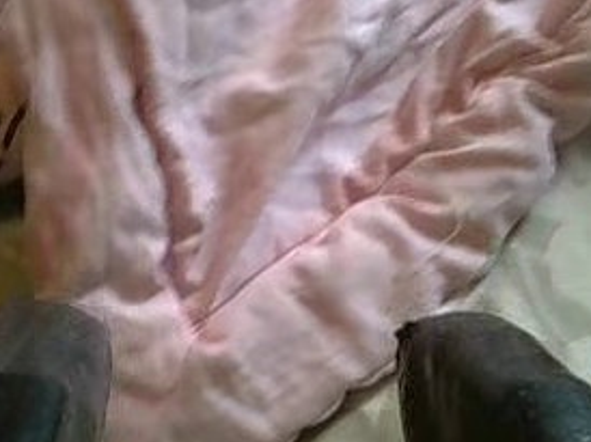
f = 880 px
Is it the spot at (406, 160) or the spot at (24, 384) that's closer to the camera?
The spot at (24, 384).
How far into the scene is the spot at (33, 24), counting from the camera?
Roughly 0.257 meters.
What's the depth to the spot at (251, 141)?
Roughly 0.287 meters.
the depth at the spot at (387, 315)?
Roughly 0.290 meters.
